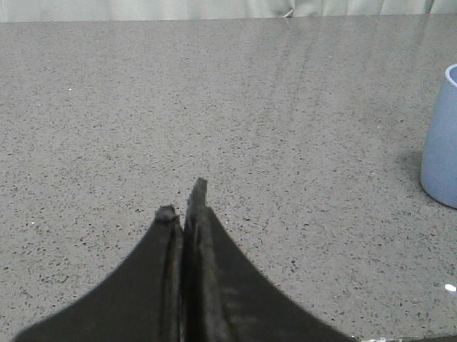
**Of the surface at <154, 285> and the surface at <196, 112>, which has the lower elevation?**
The surface at <196, 112> is lower.

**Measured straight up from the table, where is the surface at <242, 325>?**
It's 178 mm up.

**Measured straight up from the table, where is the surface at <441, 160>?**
Its height is 43 mm.

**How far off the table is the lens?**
The camera is at 237 mm.

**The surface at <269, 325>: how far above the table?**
Its height is 178 mm.

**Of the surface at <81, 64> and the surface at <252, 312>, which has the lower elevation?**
It's the surface at <81, 64>.

